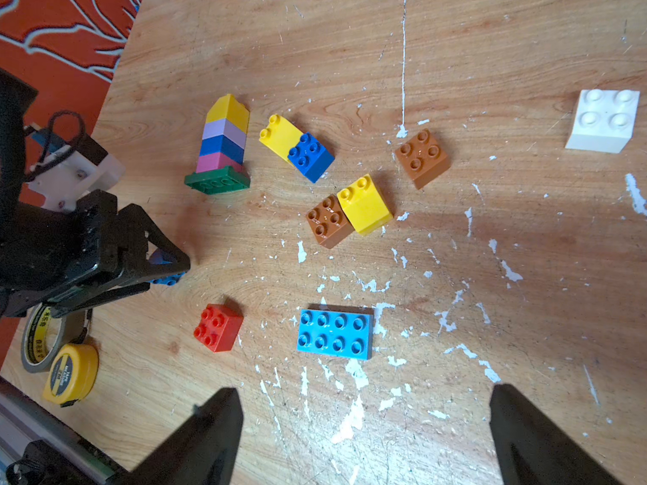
Edge to edge, how wide is the yellow tape measure? Roughly is fine. 0.05 m.
Taking depth into account, what's the distance between the light blue long brick at column 335, row 333 and the tape roll at column 41, row 338? Roughly is fine. 0.44 m.
Can you tell me whether the light blue long brick or the yellow tape measure is closer to the camera? The light blue long brick.
